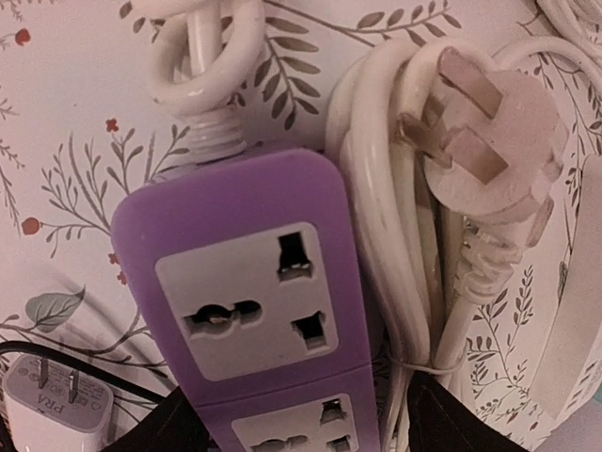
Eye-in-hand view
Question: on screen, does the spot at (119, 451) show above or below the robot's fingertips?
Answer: below

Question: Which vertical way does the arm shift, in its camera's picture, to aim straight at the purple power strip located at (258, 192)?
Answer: up

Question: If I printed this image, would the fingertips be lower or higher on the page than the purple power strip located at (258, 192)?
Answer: lower

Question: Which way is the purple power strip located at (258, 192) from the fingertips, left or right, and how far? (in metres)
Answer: 0.009 to the left

